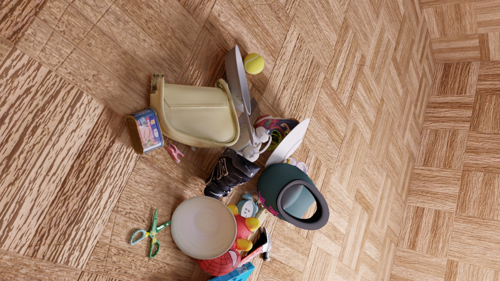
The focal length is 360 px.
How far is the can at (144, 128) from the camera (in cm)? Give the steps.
Opposite edges: (138, 111), (150, 151)
Physical size across the line of sight: about 9.6 cm
Size in the image = sqrt((150 - 138)^2 + (151 - 111)^2) = 42 px
Distance = focal length * physical size / size in the image = 360 * 9.6 / 42 = 82.3 cm
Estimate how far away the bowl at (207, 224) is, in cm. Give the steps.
Opposite edges: (170, 227), (237, 227)
Physical size across the line of sight: about 18.0 cm
Size in the image = 237 - 170 = 67 px
Distance = focal length * physical size / size in the image = 360 * 18.0 / 67 = 96.7 cm
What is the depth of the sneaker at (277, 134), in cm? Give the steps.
Opposite edges: (295, 119), (267, 150)
Physical size across the line of sight: about 14.5 cm
Size in the image = sqrt((295 - 267)^2 + (150 - 119)^2) = 42 px
Distance = focal length * physical size / size in the image = 360 * 14.5 / 42 = 124.3 cm
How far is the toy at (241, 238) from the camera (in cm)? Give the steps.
Opposite edges: (250, 216), (215, 276)
Physical size across the line of sight: about 20.0 cm
Size in the image = sqrt((250 - 215)^2 + (276 - 216)^2) = 69 px
Distance = focal length * physical size / size in the image = 360 * 20.0 / 69 = 104.3 cm
